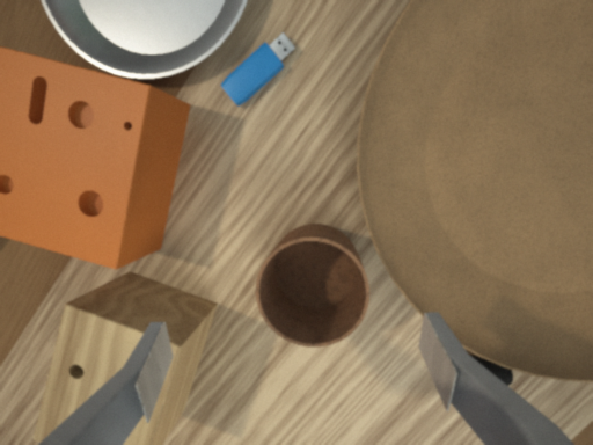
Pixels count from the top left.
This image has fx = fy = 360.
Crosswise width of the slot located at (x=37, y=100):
0.8 cm
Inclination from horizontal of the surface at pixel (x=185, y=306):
90°
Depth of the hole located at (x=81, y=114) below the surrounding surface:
0.5 cm
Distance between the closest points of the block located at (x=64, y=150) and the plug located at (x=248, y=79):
2.5 cm
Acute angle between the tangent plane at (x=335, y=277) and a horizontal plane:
0°
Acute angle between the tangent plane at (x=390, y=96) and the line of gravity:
58°
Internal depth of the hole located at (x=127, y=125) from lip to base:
0.5 cm
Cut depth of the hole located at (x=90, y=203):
0.7 cm
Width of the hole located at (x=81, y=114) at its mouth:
1.4 cm
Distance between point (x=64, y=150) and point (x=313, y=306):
17.4 cm
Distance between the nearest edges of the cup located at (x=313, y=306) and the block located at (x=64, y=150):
7.8 cm
